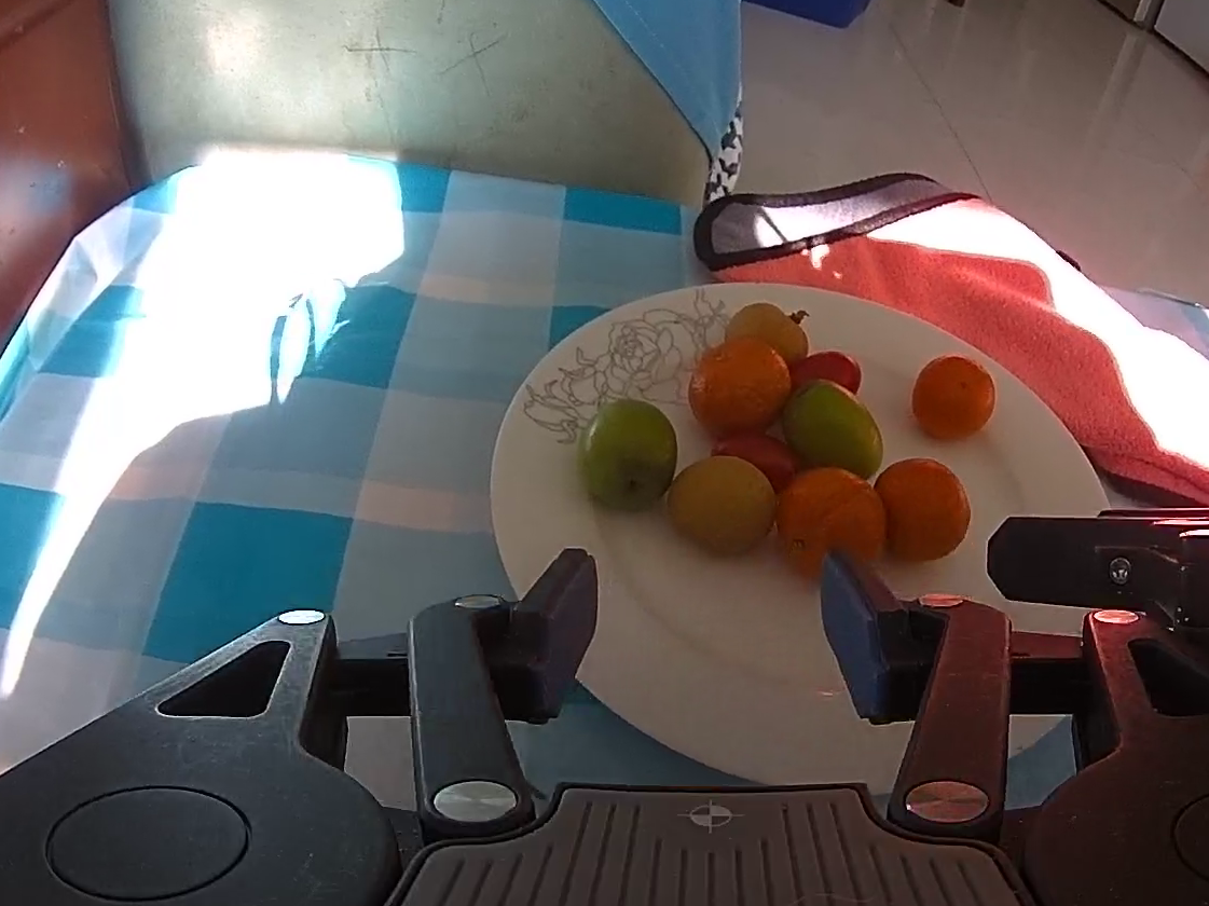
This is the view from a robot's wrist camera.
1. To move the orange at (924,502) closer to the middle of the picture, which way would it have to go, right or left?
left
2. When shrinking the frame from the right edge only, which survives the crop longest, the orange at (924,502) or the green fruit at (624,448)?
the green fruit
